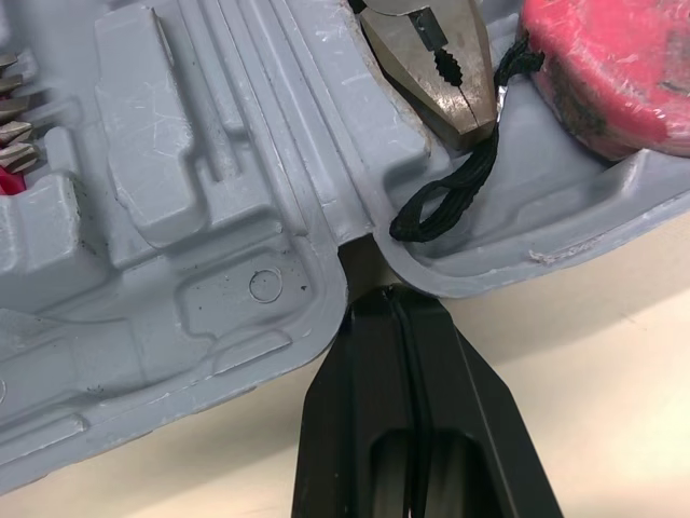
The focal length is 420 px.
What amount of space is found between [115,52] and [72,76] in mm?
28

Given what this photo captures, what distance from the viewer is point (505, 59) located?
9.9 cm

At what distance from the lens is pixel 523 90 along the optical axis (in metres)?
0.102

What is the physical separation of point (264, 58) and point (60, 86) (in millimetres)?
69

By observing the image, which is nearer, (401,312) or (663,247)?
(401,312)

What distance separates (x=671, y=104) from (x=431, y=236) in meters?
0.052

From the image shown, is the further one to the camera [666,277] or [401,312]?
[666,277]

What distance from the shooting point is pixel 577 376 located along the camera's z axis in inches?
3.92

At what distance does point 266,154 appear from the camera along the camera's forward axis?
9.2cm

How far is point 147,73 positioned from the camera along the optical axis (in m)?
0.104

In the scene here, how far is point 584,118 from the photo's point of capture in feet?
0.304

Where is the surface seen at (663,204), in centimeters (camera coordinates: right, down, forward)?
(6.0, -1.2, 7.9)

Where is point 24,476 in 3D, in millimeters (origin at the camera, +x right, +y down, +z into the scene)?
(-58, 38, 77)

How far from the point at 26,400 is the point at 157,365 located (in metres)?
0.034

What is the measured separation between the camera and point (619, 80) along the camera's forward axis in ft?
0.278

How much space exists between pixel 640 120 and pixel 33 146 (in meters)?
0.139

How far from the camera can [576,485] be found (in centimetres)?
9.4

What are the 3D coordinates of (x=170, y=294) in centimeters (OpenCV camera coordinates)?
(-4.3, 0.7, 10.5)

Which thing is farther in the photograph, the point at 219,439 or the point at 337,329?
the point at 219,439

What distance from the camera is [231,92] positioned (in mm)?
101

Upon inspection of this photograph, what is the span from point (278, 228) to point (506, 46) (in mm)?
73
